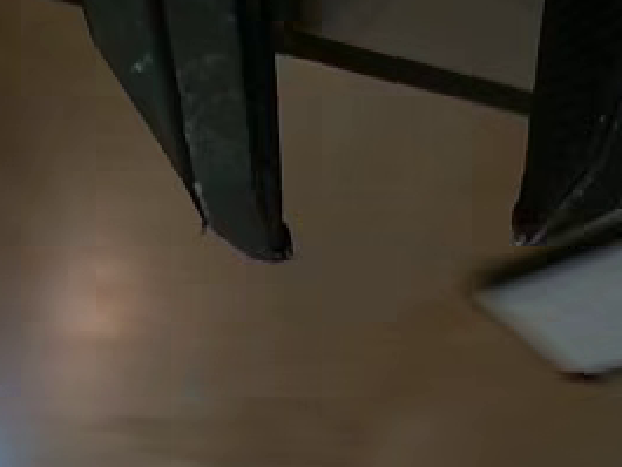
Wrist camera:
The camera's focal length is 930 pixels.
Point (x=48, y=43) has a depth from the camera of 20 centimetres.
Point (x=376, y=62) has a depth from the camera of 20 centimetres.
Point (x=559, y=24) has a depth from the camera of 10 centimetres.
